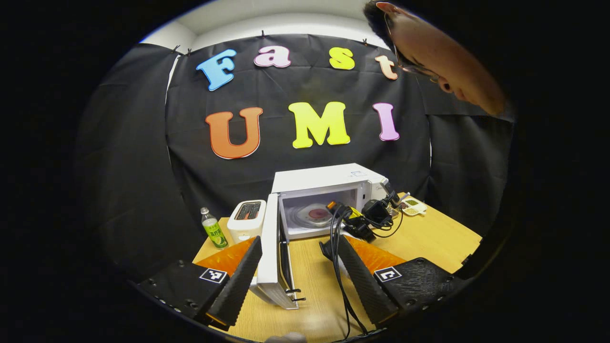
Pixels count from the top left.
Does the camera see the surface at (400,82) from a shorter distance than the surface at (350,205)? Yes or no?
no
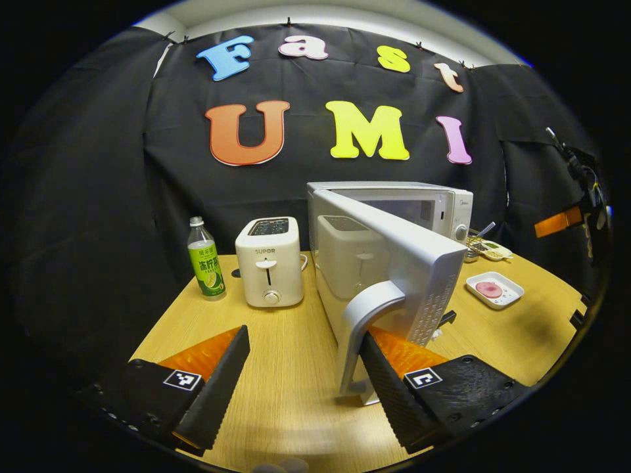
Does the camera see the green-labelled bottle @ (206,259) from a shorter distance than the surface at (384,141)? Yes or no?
yes
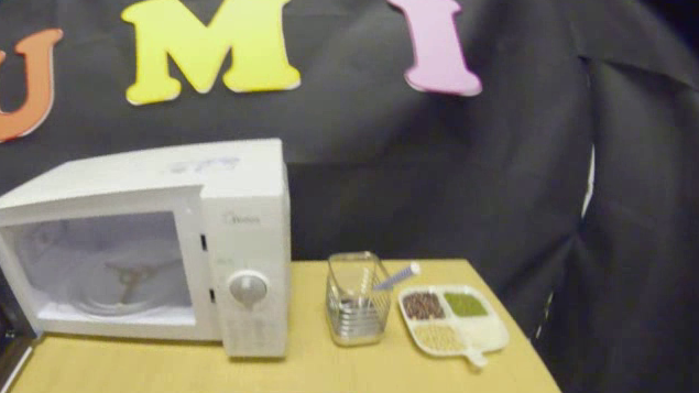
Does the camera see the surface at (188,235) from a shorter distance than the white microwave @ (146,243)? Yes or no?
yes
